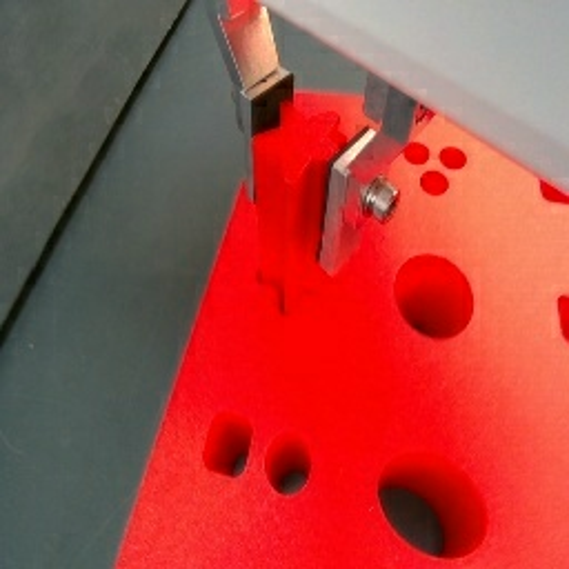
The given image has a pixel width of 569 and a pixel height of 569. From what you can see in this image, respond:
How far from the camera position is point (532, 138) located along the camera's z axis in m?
0.061

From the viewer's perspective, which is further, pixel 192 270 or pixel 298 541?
pixel 192 270

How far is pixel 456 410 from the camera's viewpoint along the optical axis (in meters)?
0.137

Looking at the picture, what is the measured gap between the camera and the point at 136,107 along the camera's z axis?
0.324m

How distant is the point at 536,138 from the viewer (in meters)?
0.060

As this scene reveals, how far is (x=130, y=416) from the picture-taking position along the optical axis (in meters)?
0.198

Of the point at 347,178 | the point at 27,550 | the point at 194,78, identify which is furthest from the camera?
the point at 194,78

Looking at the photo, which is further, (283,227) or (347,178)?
(283,227)

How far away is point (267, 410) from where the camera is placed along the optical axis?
14.3cm

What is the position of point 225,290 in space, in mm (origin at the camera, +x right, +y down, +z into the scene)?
(-26, 1, 171)

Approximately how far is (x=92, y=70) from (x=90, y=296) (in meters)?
0.165

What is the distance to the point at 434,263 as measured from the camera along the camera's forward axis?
17.1 centimetres

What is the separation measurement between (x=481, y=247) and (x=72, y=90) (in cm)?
31.3

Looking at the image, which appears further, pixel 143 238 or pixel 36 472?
pixel 143 238

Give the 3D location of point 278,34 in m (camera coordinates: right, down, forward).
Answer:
(0.001, -0.198, 0.361)

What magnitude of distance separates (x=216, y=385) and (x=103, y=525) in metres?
0.089

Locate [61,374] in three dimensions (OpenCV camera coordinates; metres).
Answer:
(-0.134, 0.041, 0.213)

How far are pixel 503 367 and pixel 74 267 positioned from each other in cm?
26.5

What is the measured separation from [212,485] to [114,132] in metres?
0.270

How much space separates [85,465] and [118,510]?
0.029 meters

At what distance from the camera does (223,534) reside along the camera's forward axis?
0.125 metres

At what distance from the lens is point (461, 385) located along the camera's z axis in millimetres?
141

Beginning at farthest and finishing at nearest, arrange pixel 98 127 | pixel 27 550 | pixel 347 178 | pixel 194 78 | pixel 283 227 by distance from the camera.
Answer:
pixel 194 78
pixel 98 127
pixel 27 550
pixel 283 227
pixel 347 178
